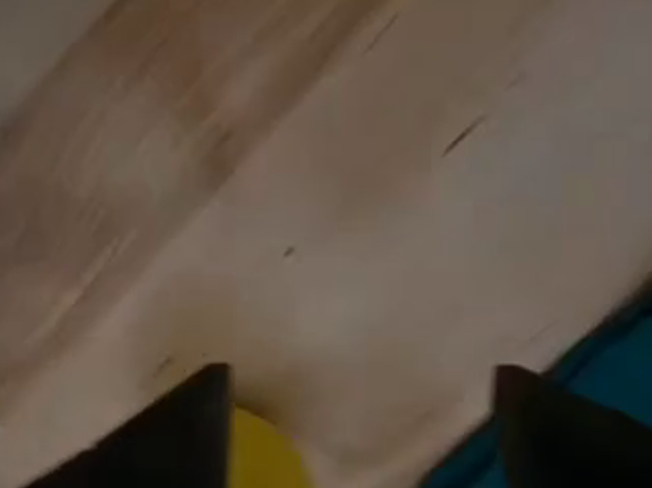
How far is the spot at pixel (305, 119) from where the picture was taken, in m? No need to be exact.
0.11
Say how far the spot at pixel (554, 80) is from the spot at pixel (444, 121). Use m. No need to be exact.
0.02
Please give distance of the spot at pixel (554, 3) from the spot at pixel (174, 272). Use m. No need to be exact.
0.08
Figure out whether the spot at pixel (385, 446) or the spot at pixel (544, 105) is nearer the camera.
spot at pixel (544, 105)
